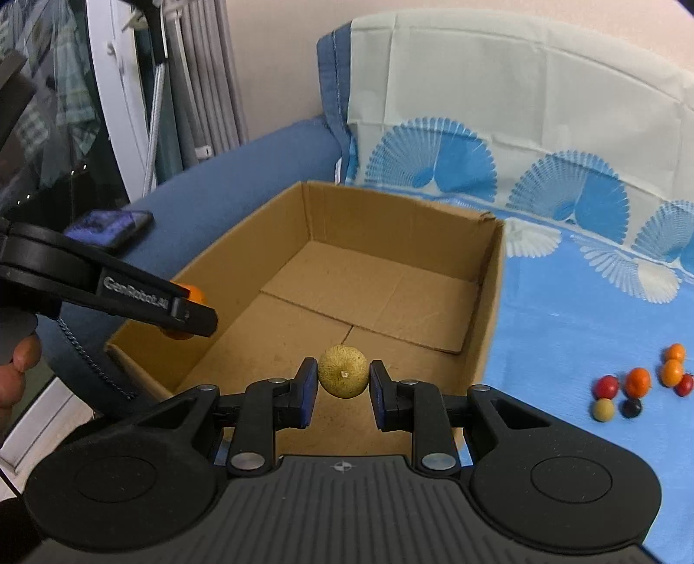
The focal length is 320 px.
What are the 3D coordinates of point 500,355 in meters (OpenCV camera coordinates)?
(0.187, 0.077, 0.352)

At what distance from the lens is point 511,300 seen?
1.362 feet

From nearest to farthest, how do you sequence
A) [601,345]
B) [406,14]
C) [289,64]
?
1. [601,345]
2. [406,14]
3. [289,64]

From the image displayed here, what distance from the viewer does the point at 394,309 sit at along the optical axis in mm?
384

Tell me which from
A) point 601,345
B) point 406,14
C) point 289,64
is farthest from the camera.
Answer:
point 289,64

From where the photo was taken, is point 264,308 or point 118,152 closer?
point 264,308

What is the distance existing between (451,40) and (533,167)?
0.288 metres

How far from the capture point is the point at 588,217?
488mm

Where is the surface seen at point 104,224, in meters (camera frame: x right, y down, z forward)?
(-0.294, -0.081, 0.314)

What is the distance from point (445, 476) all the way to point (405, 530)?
18 mm

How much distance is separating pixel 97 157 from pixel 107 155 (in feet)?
0.237

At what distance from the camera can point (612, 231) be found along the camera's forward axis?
0.471 meters

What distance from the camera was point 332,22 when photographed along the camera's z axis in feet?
2.096

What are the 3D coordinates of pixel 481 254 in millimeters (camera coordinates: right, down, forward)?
(170, -45, 378)

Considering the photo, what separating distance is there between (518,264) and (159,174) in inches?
34.75

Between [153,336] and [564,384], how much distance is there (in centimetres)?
44.3

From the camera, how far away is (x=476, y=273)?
0.396 metres

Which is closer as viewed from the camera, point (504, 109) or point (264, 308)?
point (264, 308)

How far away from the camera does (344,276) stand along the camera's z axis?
43.3 cm

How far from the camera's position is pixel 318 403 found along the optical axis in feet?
0.976

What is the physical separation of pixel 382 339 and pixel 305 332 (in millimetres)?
87

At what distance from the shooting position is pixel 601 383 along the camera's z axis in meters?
0.277
